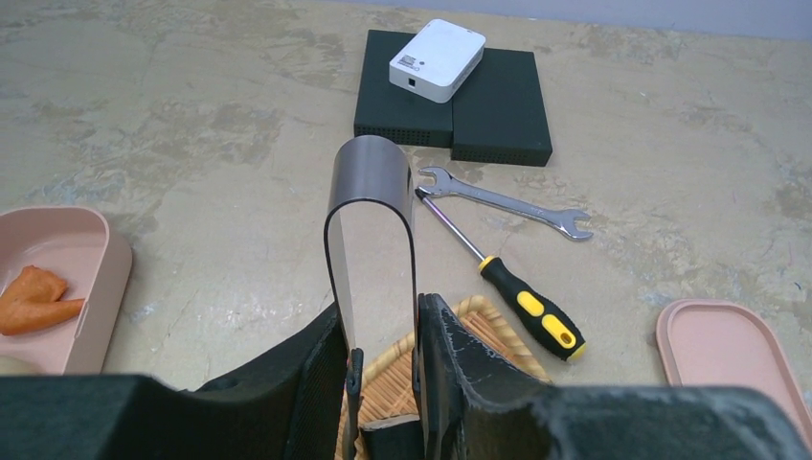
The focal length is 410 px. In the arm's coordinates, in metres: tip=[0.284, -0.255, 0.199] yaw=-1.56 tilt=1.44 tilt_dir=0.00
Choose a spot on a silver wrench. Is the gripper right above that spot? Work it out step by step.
Silver wrench: pixel (507, 199)
Where the gripper would land: (390, 301)
Offset right in the image ≈ 0.112 m
Offset up in the image ≈ 0.186 m
Image right, in the arm's axes = (cos(yaw), sin(yaw)) = (cos(-1.56), sin(-1.56)) = (0.011, -1.000)
Image up, in the arm's axes = (-sin(yaw), cos(yaw)) = (1.000, 0.011)
Move = offset right · image right + offset up · image up = 0.112 · (0.011, -1.000) + 0.186 · (1.000, 0.011) = (0.187, -0.110) m
Goal = tip + move = (0.284, -0.255) + (0.187, -0.110) = (0.471, -0.365) m
Distance to move = √(0.187² + (-0.110)²) = 0.217 m
Lined up (within 0.02 m)? 0.217 ≥ 0.02, so no
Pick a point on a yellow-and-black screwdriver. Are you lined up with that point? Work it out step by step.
Yellow-and-black screwdriver: pixel (526, 305)
Where the gripper would land: (390, 301)
Offset right in the image ≈ 0.108 m
Offset up in the image ≈ 0.070 m
Image right, in the arm's axes = (cos(yaw), sin(yaw)) = (cos(-1.56), sin(-1.56)) = (0.011, -1.000)
Image up, in the arm's axes = (-sin(yaw), cos(yaw)) = (1.000, 0.011)
Move = offset right · image right + offset up · image up = 0.108 · (0.011, -1.000) + 0.070 · (1.000, 0.011) = (0.071, -0.107) m
Goal = tip + move = (0.284, -0.255) + (0.071, -0.107) = (0.355, -0.362) m
Distance to move = √(0.071² + (-0.107)²) = 0.128 m
Lined up (within 0.02 m)? 0.128 ≥ 0.02, so no
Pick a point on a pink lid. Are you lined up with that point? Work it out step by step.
Pink lid: pixel (733, 351)
Where the gripper would land: (390, 301)
Offset right in the image ≈ 0.280 m
Offset up in the image ≈ 0.042 m, ignoring height (the point only appears below the landing spot because of the viewpoint)
Image right, in the arm's axes = (cos(yaw), sin(yaw)) = (cos(-1.56), sin(-1.56)) = (0.011, -1.000)
Image up, in the arm's axes = (-sin(yaw), cos(yaw)) = (1.000, 0.011)
Move = offset right · image right + offset up · image up = 0.280 · (0.011, -1.000) + 0.042 · (1.000, 0.011) = (0.045, -0.280) m
Goal = tip + move = (0.284, -0.255) + (0.045, -0.280) = (0.329, -0.535) m
Distance to move = √(0.045² + (-0.280)²) = 0.284 m
Lined up (within 0.02 m)? 0.284 ≥ 0.02, so no
